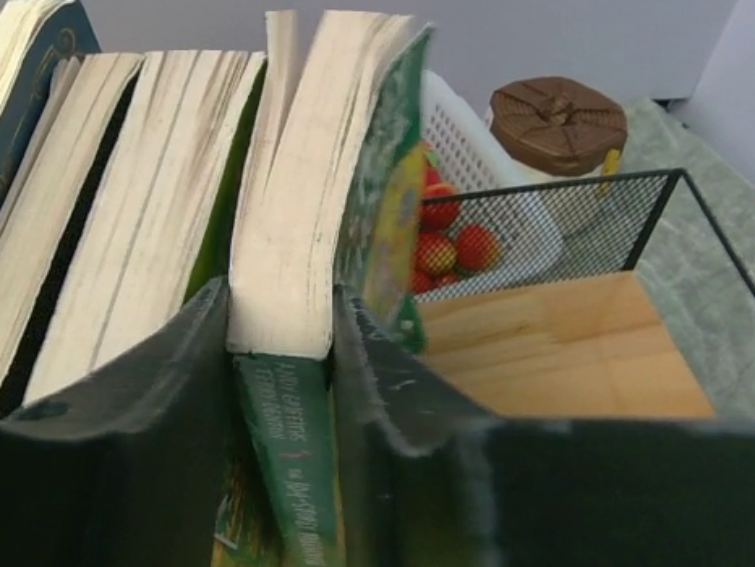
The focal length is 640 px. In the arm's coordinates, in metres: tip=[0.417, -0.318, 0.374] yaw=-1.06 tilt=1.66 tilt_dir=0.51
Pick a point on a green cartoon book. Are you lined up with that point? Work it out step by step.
Green cartoon book: pixel (332, 187)
Going straight down, the gripper lands at: (285, 298)
Gap right in the image ≈ 0.011 m
Gap up in the image ≈ 0.022 m
Image right, in the arm's axes = (cos(yaw), sin(yaw)) = (cos(-1.06), sin(-1.06)) = (0.489, -0.872)
Image up, in the arm's axes = (-sin(yaw), cos(yaw)) = (0.872, 0.489)
Move = gap right · image right + gap up · image up = 0.011 · (0.489, -0.872) + 0.022 · (0.872, 0.489) = (0.025, 0.001) m
Goal = tip + move = (0.417, -0.318) + (0.025, 0.001) = (0.442, -0.317) m
Distance to move = √(0.025² + 0.001²) = 0.025 m
Lined up (within 0.02 m)? 0.025 ≥ 0.02, so no
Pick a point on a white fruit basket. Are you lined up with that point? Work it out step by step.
White fruit basket: pixel (477, 162)
Going straight down, the gripper lands at: (285, 298)
Gap right in the image ≈ 0.140 m
Gap up in the image ≈ 0.334 m
Image right, in the arm's axes = (cos(yaw), sin(yaw)) = (cos(-1.06), sin(-1.06)) = (0.489, -0.872)
Image up, in the arm's axes = (-sin(yaw), cos(yaw)) = (0.872, 0.489)
Move = gap right · image right + gap up · image up = 0.140 · (0.489, -0.872) + 0.334 · (0.872, 0.489) = (0.360, 0.041) m
Goal = tip + move = (0.417, -0.318) + (0.360, 0.041) = (0.777, -0.277) m
Distance to move = √(0.360² + 0.041²) = 0.362 m
Lined up (within 0.02 m)? 0.362 ≥ 0.02, so no
